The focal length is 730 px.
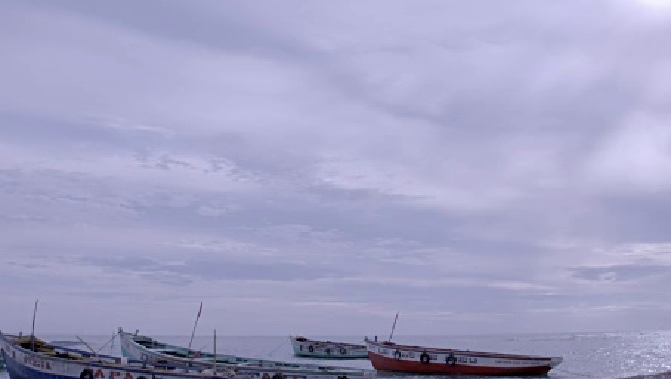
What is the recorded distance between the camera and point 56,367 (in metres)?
36.3

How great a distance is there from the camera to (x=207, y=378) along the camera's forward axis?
3250 cm

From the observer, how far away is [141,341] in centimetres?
5772

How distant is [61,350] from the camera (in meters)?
41.3

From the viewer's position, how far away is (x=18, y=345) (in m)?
40.7

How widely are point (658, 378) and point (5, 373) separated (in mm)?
46511

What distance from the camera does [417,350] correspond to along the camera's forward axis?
51770mm

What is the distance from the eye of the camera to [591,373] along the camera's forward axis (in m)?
57.7

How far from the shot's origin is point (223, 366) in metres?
36.1

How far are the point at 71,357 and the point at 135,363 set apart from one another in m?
3.28

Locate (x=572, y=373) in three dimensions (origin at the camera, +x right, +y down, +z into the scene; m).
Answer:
(18.55, 14.37, 56.75)

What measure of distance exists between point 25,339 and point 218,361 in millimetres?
13040

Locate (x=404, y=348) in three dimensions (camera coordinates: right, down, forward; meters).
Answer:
(4.89, 11.28, 51.75)

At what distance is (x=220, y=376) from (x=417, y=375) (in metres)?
21.5

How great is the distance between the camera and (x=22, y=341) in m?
45.2

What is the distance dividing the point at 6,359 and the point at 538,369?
112ft

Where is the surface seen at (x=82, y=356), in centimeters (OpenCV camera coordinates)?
(-1359, 891, 3929)
